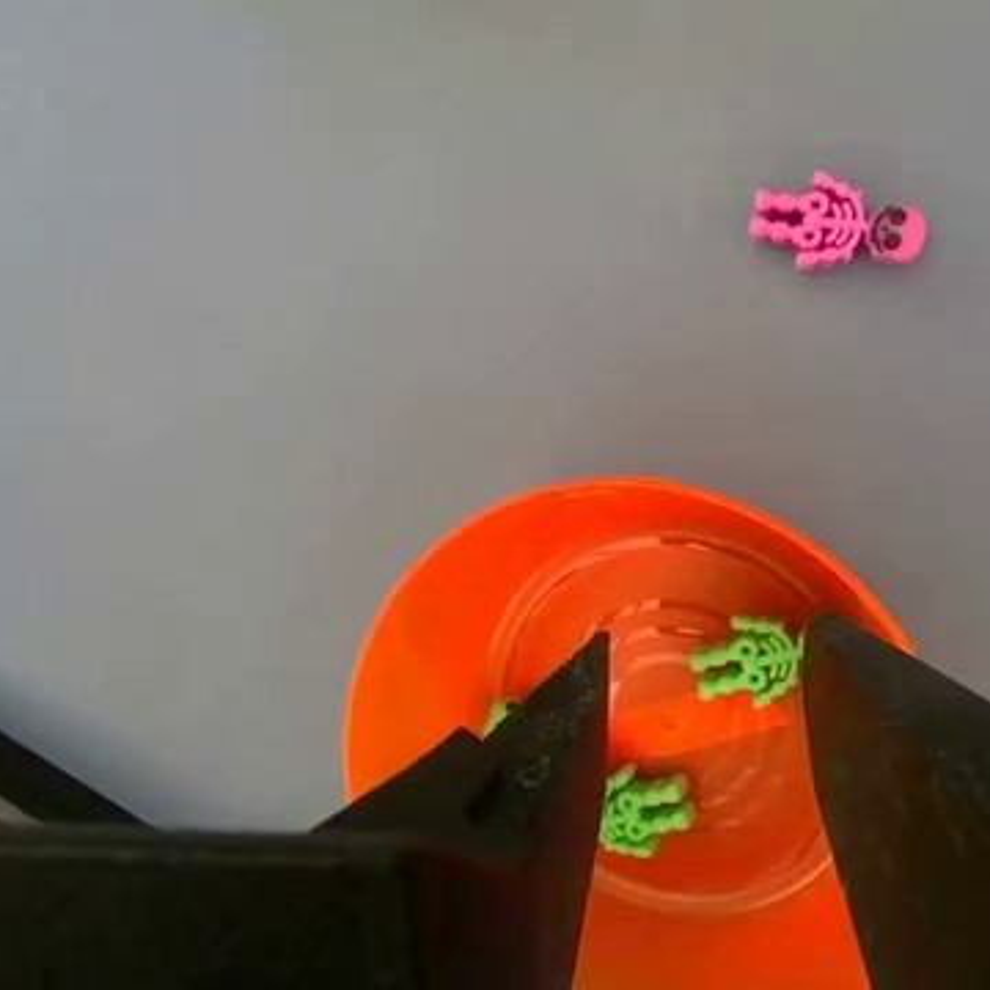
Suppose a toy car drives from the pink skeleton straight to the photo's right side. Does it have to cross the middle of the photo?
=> No.
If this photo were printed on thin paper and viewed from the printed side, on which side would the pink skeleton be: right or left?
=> Right.
